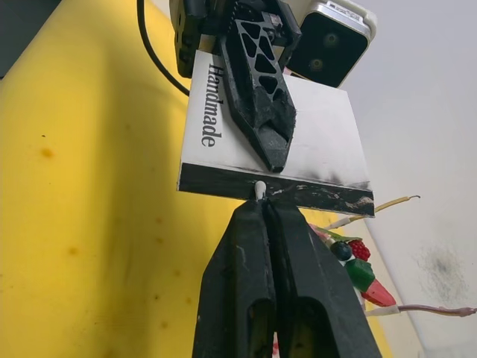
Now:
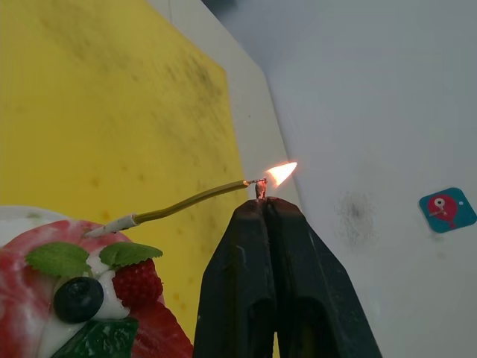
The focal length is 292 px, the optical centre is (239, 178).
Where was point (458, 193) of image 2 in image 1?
out of view
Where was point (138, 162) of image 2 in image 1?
hidden
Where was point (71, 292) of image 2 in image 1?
[339, 246]
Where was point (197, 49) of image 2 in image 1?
hidden
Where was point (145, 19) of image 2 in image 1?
hidden
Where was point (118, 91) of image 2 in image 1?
hidden
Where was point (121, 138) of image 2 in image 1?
hidden
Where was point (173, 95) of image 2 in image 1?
hidden
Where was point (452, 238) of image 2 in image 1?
out of view
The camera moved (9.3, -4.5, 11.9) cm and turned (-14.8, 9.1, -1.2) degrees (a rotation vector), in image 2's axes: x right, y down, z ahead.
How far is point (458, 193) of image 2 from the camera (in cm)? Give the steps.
Match in image 1: out of view, so can't triangulate
Estimated depth ~ 53.4 cm
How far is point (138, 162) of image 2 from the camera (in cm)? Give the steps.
Match in image 1: hidden, so can't triangulate
Estimated depth ~ 25.8 cm
